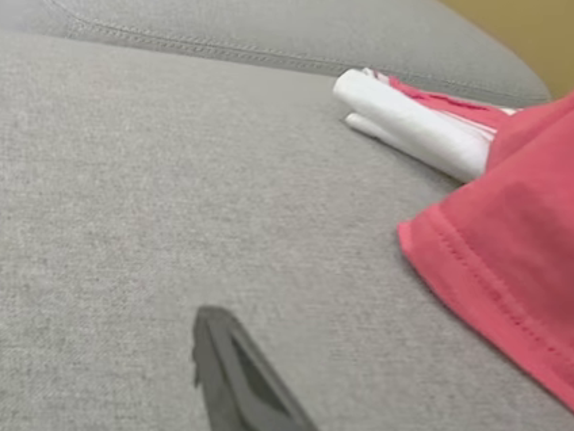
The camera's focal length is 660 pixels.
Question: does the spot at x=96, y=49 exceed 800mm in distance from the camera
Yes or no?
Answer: No

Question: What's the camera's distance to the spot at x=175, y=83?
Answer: 339mm

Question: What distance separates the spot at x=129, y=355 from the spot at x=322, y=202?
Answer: 121mm

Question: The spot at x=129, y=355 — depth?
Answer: 167mm

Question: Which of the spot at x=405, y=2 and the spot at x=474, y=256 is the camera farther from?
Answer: The spot at x=405, y=2

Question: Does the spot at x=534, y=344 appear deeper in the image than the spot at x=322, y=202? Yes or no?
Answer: No

